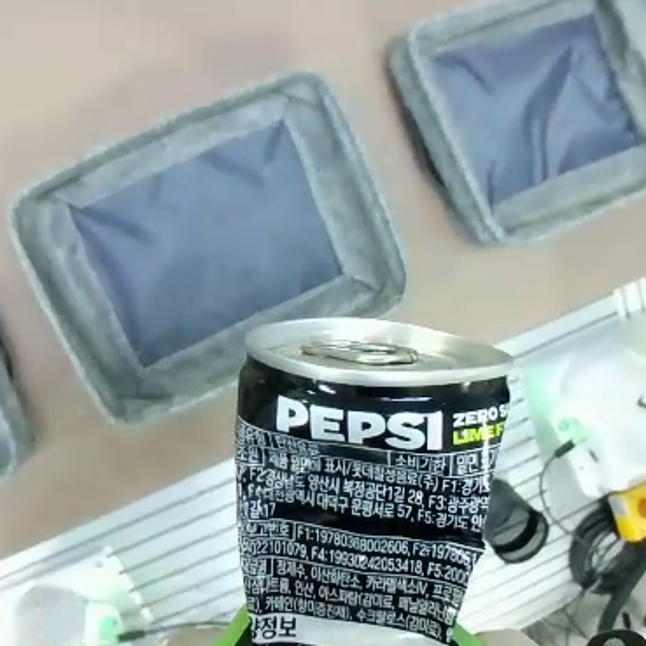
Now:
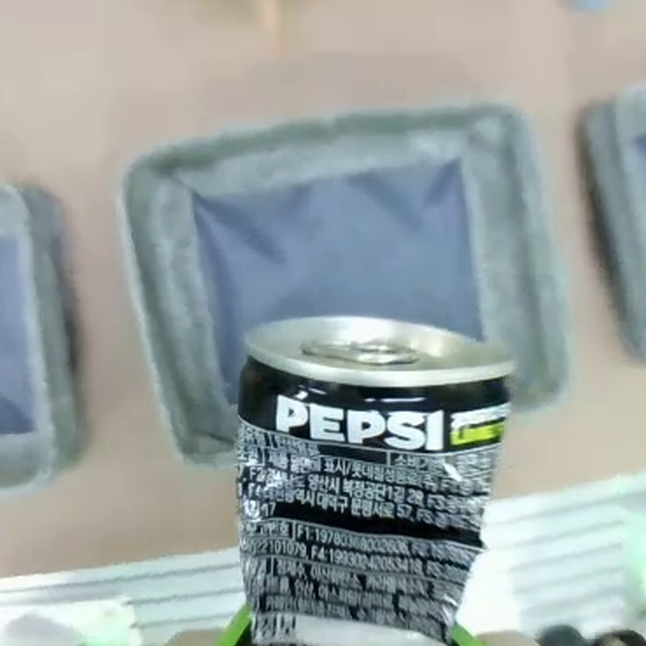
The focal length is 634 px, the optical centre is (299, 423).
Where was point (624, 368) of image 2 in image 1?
[465, 256]
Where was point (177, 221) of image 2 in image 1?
[63, 233]
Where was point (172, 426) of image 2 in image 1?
[100, 398]
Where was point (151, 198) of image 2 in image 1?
[37, 221]
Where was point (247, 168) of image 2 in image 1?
[108, 175]
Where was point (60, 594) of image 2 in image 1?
[54, 562]
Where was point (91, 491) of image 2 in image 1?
[54, 467]
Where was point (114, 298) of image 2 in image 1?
[30, 308]
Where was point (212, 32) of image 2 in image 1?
[52, 65]
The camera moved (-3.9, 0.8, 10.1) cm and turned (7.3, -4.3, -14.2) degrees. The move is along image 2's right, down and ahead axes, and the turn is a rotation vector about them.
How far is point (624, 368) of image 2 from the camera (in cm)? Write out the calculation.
Same point in image 1: (465, 256)
Lens distortion: too large to triangulate
Estimated depth ≈ 49.1 cm
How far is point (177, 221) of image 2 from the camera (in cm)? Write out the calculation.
Same point in image 1: (63, 233)
Lens distortion: too large to triangulate
Estimated depth ≈ 45.0 cm
